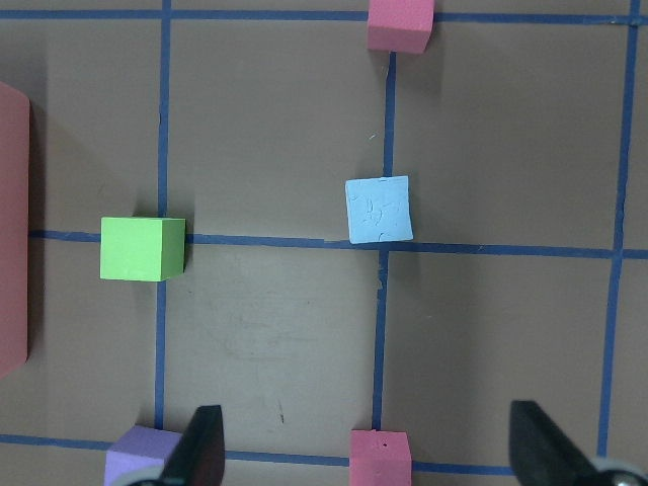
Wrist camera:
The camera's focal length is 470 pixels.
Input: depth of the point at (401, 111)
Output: 48.6cm
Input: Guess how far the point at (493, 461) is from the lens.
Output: 49.9cm
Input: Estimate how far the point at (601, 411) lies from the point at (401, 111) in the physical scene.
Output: 37.7cm
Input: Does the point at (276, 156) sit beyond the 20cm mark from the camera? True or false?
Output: true
